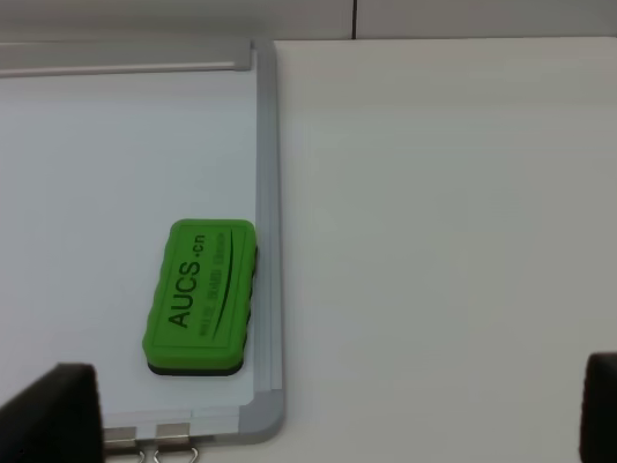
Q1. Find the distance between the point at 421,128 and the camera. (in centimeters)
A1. around 58 centimetres

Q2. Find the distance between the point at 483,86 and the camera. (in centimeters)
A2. around 62 centimetres

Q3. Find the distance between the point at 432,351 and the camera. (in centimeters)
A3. around 44 centimetres

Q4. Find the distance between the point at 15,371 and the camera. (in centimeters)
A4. around 43 centimetres

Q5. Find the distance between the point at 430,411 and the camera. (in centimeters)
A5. around 41 centimetres

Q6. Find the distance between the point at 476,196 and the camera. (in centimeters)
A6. around 53 centimetres

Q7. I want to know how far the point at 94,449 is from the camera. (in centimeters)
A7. around 12 centimetres

